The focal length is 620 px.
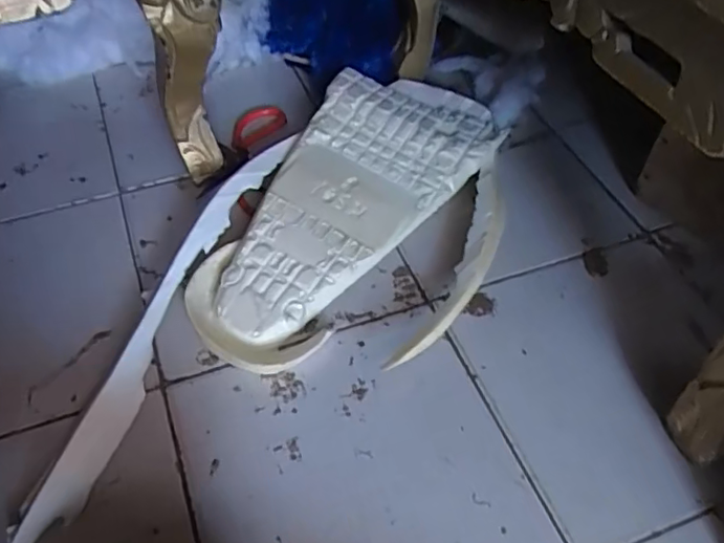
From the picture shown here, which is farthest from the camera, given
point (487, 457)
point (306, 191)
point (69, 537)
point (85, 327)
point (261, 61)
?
point (261, 61)

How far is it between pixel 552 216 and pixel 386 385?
16.32 inches

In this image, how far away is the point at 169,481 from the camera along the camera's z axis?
569 millimetres

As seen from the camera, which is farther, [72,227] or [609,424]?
[72,227]

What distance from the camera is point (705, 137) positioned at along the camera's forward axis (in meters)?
0.45

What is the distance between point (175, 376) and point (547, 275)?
431 millimetres

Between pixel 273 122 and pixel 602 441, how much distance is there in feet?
1.92

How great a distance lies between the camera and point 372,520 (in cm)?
55.8

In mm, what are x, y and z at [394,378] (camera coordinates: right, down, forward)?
(33, 110, 642)

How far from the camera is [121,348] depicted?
0.65 metres

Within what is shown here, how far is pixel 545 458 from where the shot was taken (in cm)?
60.7

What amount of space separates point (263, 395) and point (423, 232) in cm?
27.7

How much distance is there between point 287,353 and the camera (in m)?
0.65

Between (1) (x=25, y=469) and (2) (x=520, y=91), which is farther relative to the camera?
(2) (x=520, y=91)

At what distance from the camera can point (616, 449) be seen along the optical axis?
2.009ft

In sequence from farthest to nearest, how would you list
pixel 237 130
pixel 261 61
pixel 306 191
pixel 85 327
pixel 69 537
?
1. pixel 261 61
2. pixel 237 130
3. pixel 306 191
4. pixel 85 327
5. pixel 69 537

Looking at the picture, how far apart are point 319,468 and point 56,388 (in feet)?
0.91

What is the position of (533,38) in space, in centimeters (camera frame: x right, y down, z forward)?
(26.8, -36.4, 98.0)

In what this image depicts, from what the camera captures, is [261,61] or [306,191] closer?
[306,191]

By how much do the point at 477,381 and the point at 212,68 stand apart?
61.8cm

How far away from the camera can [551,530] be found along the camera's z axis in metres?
0.56

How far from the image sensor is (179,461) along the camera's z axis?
0.58 m

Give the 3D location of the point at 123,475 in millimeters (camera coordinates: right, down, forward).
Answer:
(-218, 186, 567)
